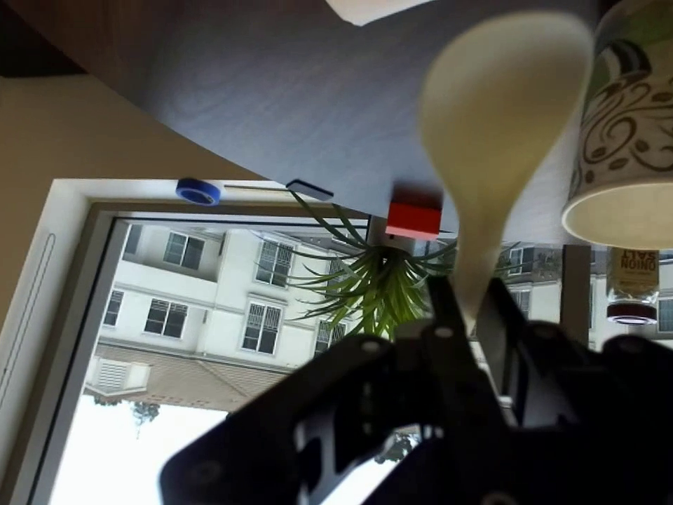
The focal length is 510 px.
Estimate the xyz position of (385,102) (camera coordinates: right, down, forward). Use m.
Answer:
(0.038, -0.114, 0.390)

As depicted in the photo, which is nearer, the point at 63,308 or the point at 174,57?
the point at 174,57

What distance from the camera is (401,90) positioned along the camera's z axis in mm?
370

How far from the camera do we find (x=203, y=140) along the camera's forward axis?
51.2cm

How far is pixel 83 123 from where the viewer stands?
52.64 inches

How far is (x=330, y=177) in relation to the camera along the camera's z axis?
54.6cm

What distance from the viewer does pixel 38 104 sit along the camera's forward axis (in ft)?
4.651

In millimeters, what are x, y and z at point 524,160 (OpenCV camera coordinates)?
(54, -26, 144)

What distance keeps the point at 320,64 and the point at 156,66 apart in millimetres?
131

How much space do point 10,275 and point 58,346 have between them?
0.232 metres

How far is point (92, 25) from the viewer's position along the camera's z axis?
1.201 feet

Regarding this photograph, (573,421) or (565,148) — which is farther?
(565,148)

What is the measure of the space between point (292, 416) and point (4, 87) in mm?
1738

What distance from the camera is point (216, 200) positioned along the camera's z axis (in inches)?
48.42

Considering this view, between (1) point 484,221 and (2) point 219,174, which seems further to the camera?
(2) point 219,174

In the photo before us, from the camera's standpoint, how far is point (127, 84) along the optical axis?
17.04 inches

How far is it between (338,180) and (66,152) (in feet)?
3.431
